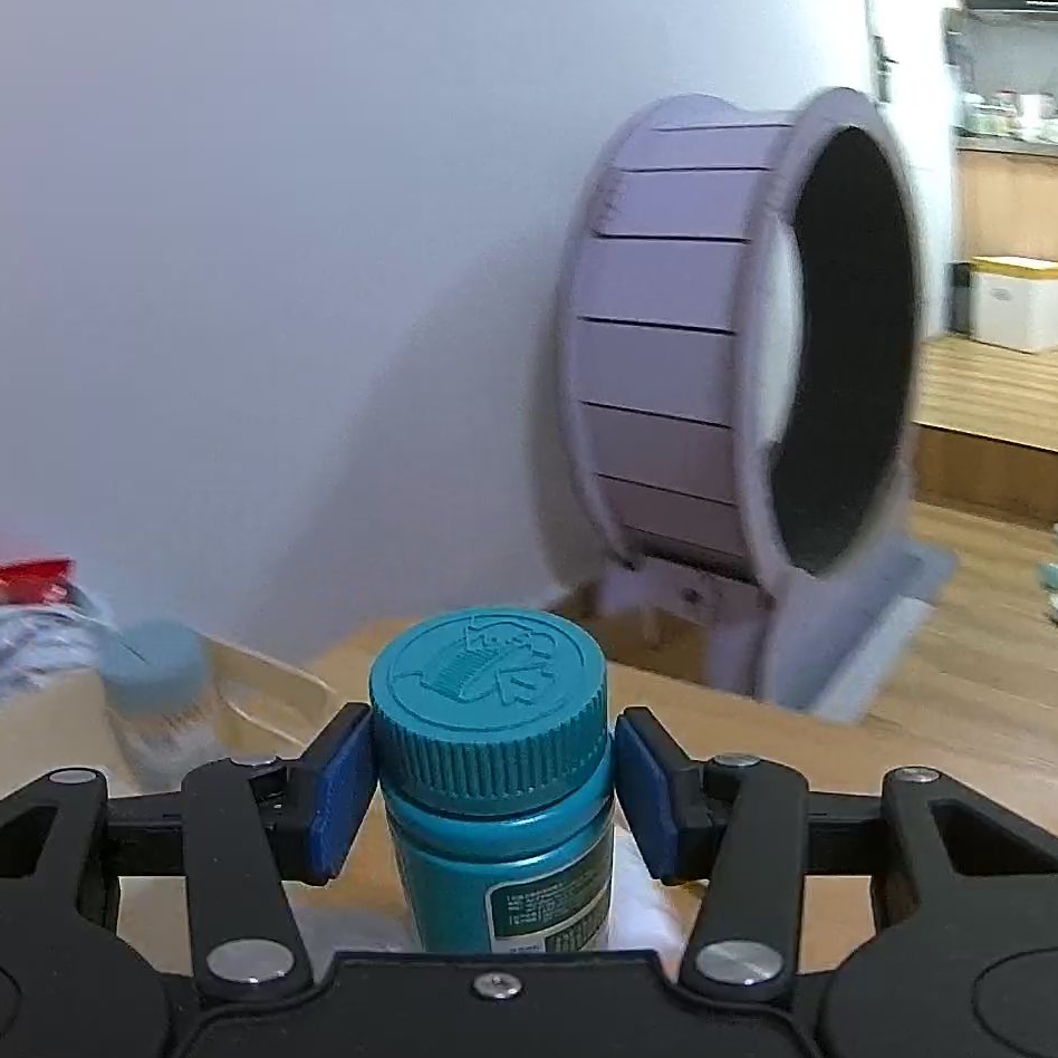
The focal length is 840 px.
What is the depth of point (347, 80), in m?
0.894
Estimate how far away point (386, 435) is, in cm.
107.2
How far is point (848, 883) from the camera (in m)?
0.276
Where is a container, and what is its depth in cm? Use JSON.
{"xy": [489, 747], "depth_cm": 12.3}
